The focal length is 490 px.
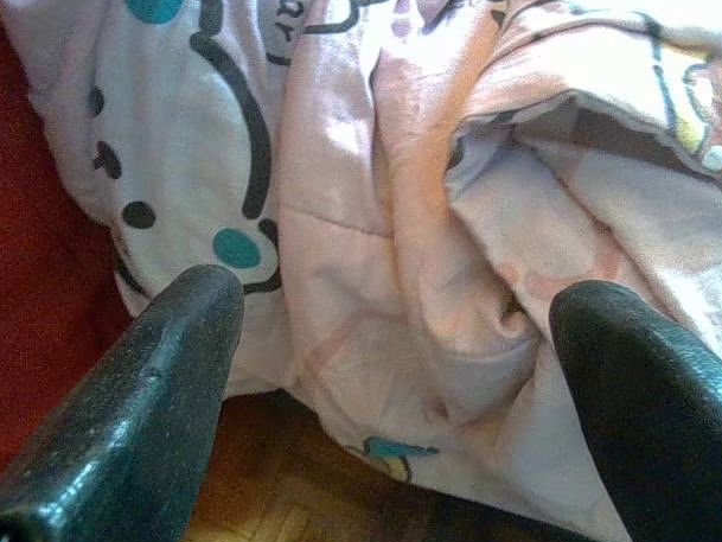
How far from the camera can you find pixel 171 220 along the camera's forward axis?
27.0 centimetres

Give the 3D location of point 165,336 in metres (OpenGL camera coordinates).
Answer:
(-0.029, -0.010, -0.070)

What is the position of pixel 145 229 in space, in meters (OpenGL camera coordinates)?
(-0.127, 0.024, -0.280)

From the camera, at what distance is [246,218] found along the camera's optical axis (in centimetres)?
25.5

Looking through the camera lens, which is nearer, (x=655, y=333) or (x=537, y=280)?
(x=655, y=333)

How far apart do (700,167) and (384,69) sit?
0.138m

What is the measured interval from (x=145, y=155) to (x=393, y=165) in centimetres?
13.8

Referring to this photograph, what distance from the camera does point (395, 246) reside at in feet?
0.711

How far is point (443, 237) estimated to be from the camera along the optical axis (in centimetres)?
19.6

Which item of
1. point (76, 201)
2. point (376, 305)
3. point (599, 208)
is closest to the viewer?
point (599, 208)

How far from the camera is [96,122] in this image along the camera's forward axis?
0.845 ft

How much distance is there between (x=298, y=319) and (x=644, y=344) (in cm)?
20.6

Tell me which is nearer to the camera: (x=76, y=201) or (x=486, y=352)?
(x=486, y=352)

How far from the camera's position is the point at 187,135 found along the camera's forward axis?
0.244 meters

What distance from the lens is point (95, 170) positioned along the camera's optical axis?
0.918ft

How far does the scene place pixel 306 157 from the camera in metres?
0.227

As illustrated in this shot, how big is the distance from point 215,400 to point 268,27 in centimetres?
20.2

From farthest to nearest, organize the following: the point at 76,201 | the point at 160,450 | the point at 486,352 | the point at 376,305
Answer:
the point at 76,201 > the point at 376,305 > the point at 486,352 > the point at 160,450

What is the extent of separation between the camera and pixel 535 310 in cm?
18.5

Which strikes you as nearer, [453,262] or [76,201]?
[453,262]

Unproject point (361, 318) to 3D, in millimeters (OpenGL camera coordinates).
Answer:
(0, -24, -243)

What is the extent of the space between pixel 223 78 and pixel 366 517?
48.1cm

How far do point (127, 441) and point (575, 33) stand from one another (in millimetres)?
177
